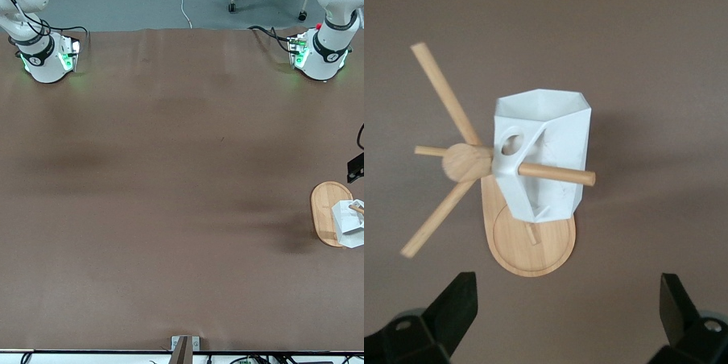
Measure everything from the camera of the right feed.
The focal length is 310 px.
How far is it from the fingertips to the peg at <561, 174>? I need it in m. Around 0.081 m.
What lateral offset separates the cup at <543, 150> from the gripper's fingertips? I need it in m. 0.024 m left.
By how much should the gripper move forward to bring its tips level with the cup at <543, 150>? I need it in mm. Around 84 mm.
